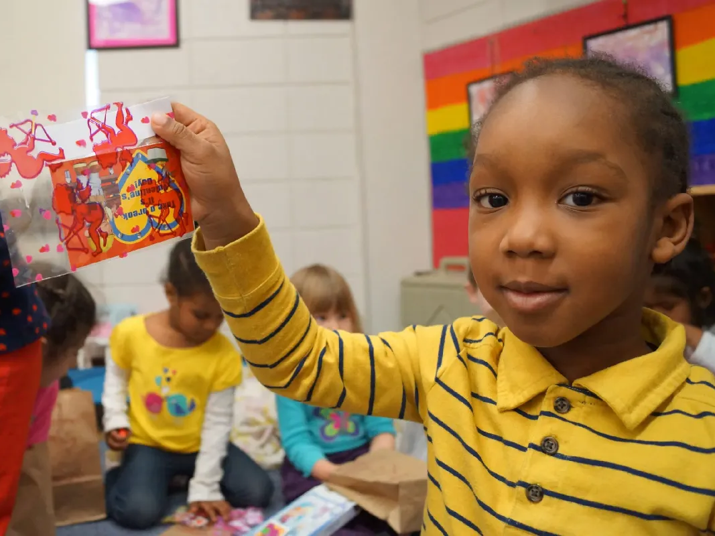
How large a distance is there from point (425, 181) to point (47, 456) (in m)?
1.70

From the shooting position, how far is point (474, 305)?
1.97 m

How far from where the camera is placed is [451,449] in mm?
604

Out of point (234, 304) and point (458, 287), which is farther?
point (458, 287)

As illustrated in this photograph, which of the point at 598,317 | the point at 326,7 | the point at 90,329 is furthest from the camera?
the point at 326,7

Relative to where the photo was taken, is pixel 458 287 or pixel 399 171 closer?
pixel 458 287

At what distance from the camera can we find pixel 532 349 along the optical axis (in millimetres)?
592

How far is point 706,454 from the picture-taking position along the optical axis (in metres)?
0.50

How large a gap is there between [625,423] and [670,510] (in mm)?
75

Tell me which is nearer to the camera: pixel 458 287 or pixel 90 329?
pixel 90 329

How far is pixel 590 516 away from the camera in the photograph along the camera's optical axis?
512mm

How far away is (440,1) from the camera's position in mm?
2321

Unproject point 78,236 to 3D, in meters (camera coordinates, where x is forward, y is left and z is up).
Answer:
(0.54, 0.25, 0.03)

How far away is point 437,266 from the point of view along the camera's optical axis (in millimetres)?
2448

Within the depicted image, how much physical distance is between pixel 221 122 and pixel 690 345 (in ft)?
6.02

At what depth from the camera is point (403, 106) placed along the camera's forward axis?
7.93 ft

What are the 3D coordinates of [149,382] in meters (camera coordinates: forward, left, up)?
(1.41, 0.48, -0.27)

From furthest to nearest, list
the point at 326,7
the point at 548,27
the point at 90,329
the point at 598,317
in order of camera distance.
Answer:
1. the point at 326,7
2. the point at 548,27
3. the point at 90,329
4. the point at 598,317

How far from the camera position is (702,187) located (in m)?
1.55

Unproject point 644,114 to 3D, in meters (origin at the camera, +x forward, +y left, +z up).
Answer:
(0.53, -0.25, 0.13)

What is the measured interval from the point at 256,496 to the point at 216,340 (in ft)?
1.23

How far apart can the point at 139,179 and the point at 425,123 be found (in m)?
1.99

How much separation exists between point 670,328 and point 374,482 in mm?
680
